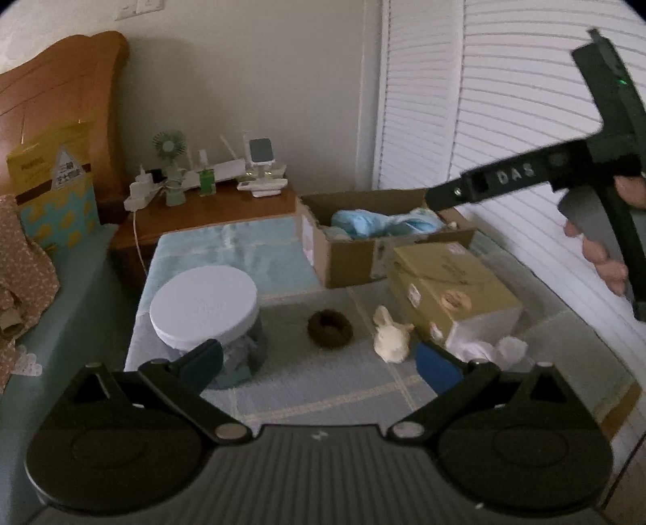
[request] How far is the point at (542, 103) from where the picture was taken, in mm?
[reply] Looks like 317mm.
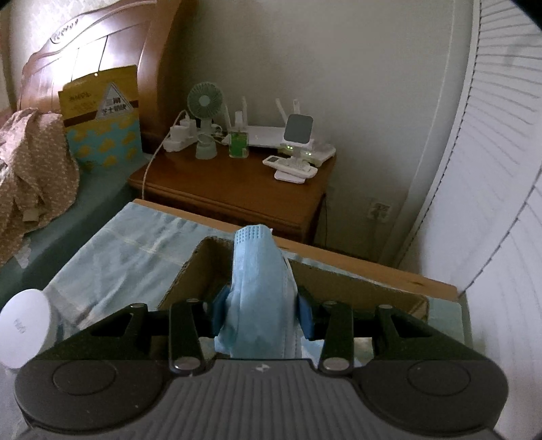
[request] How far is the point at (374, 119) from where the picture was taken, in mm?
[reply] Looks like 651mm.
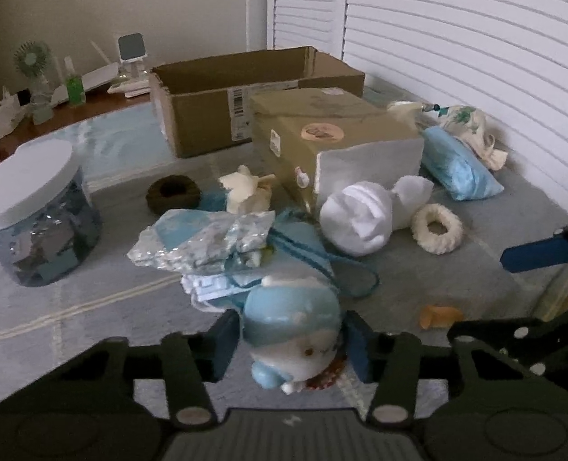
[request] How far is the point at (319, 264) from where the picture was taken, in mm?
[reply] Looks like 174mm.
